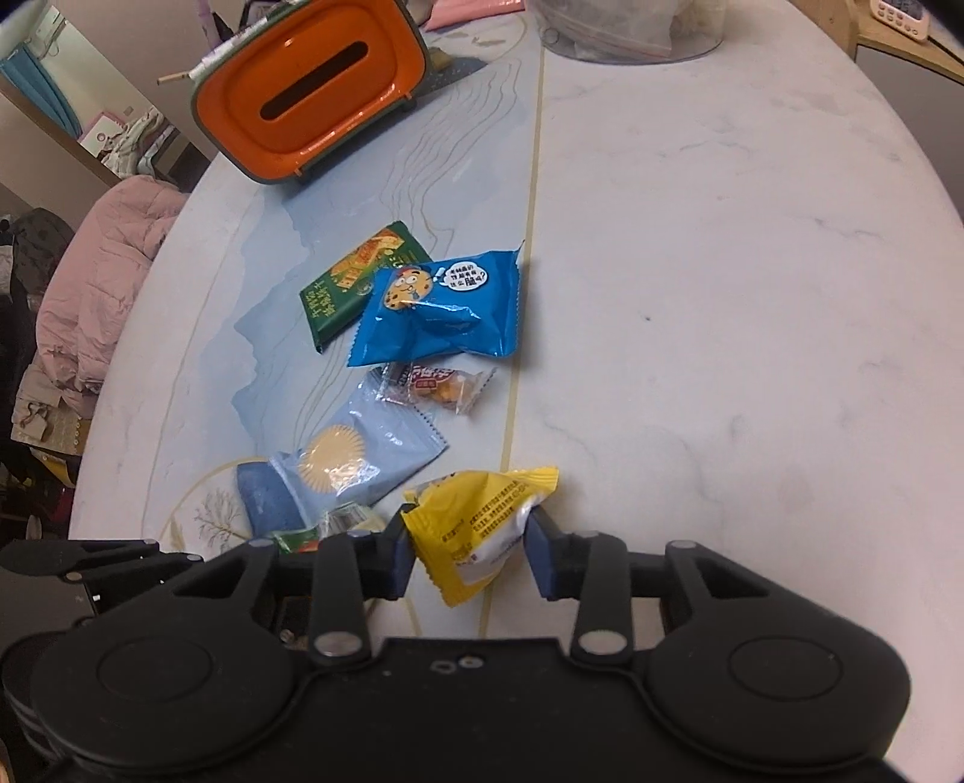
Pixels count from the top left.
**Would the blue cookie packet at [456, 305] lead if the yellow packet at [467, 523] and the blue cookie packet at [456, 305] got reeled in toward the camera together?**
No

**Which has less clearance from the photo's bottom edge, the yellow packet at [467, 523] or the blue cookie packet at [456, 305]?**
The yellow packet

**Which way should the camera pan to push the green cracker packet at [336, 297] further from the centre of the view, left or right?**
Right

